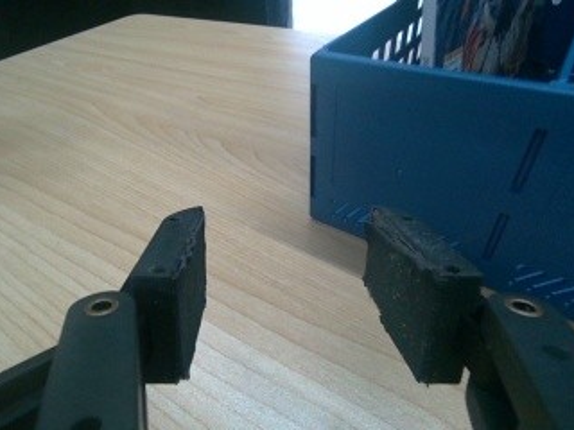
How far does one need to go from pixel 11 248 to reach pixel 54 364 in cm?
19.8

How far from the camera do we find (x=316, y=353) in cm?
15.6

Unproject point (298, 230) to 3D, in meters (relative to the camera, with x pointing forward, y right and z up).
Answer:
(0.211, 0.006, -0.008)

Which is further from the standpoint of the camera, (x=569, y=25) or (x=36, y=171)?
(x=569, y=25)

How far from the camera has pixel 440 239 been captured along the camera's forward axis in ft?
0.282

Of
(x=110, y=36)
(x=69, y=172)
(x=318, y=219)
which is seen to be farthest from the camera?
(x=110, y=36)

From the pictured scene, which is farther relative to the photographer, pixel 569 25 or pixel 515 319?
pixel 569 25

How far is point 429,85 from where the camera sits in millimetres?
141

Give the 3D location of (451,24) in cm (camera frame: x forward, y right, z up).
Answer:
(19.7, 8.0, 9.4)

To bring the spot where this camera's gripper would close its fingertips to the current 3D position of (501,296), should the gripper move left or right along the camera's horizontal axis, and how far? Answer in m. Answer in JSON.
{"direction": "right", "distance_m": 0.038}

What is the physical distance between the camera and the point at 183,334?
7.3 cm

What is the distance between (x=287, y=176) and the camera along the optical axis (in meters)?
0.249

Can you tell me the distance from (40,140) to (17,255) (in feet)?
0.452

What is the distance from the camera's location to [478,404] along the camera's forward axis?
0.220 ft

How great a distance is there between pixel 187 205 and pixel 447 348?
0.181m

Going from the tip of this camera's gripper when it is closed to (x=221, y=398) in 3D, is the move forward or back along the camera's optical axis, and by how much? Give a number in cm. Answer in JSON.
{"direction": "forward", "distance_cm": 3.0}

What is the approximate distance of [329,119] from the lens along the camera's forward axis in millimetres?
173

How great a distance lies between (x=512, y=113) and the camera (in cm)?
13.2

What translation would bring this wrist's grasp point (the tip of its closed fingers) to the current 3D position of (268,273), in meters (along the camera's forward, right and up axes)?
(0.076, -0.009, -0.022)

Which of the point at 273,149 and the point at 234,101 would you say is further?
the point at 234,101

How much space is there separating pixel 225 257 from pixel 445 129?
11.5 cm

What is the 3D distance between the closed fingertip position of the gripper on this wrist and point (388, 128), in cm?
7.5

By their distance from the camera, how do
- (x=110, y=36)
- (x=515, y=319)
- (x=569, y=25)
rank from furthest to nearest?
(x=110, y=36) > (x=569, y=25) > (x=515, y=319)

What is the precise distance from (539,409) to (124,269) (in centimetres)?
18.1

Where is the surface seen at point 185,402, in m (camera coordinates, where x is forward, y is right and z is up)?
(0.142, -0.038, -0.070)

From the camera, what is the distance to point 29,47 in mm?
1078

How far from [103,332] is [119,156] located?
244 millimetres
